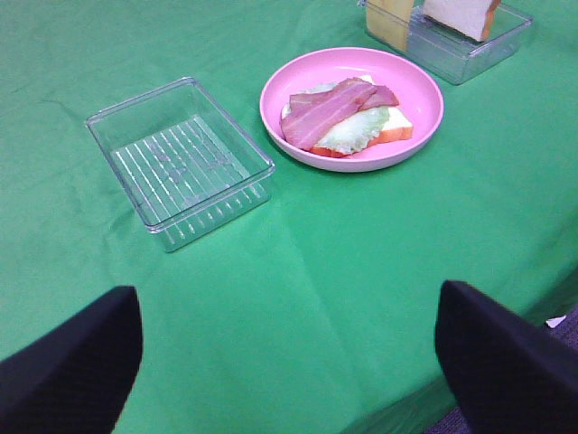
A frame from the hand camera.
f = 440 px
(1) What's the distance to the spot at pixel column 163, row 409 from the camera position?
(A) 33.8 cm
(B) 20.6 cm
Solution: (A) 33.8 cm
(2) The spot at pixel column 39, row 183 and the spot at pixel column 69, row 276: which is further from the camera?
(A) the spot at pixel column 69, row 276
(B) the spot at pixel column 39, row 183
Solution: (B) the spot at pixel column 39, row 183
(3) I'd like to know the distance between the spot at pixel column 93, row 274 and the spot at pixel column 510, row 316.
(A) 39.7 cm
(B) 25.5 cm
Solution: (A) 39.7 cm
(4) which is deeper the spot at pixel column 359, row 165 or the spot at pixel column 510, row 316
(A) the spot at pixel column 510, row 316
(B) the spot at pixel column 359, row 165
Solution: (B) the spot at pixel column 359, row 165
(5) Estimate the camera's range to the spot at pixel column 93, row 274.
(A) 41.8 cm
(B) 7.9 cm
(C) 13.7 cm
(D) 24.0 cm
Solution: (A) 41.8 cm
(6) Distance of the spot at pixel column 163, row 409 relative to the spot at pixel column 69, row 276?
(A) 51.9 cm
(B) 16.0 cm
(C) 28.8 cm
Solution: (B) 16.0 cm
